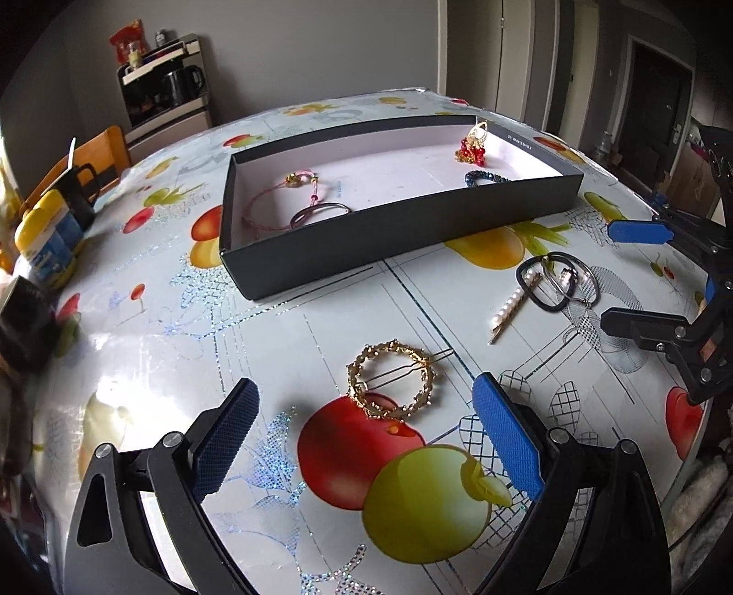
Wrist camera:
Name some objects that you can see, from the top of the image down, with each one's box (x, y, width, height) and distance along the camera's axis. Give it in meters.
black box: [220, 116, 363, 184], 0.231 m
pink bracelet: [242, 170, 78, 61], 0.238 m
blue beaded bracelet: [465, 170, 46, 18], 0.228 m
dark bangle: [542, 251, 59, 57], 0.166 m

